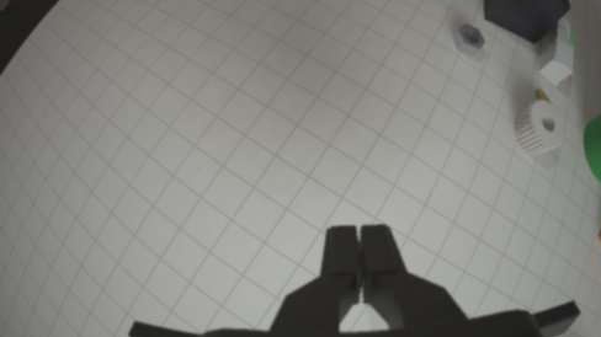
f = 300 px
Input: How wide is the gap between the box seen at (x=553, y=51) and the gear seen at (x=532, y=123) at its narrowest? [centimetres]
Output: 4 centimetres
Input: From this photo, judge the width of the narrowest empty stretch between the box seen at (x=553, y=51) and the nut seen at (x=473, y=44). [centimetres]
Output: 6 centimetres
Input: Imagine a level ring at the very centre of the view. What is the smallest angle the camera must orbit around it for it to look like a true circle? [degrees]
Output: 13°
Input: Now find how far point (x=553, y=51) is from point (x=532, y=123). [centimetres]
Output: 8 centimetres
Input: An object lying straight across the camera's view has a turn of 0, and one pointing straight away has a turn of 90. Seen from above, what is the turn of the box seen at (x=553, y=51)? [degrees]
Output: 57°
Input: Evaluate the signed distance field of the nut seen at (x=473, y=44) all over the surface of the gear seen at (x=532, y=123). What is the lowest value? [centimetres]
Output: 5 centimetres
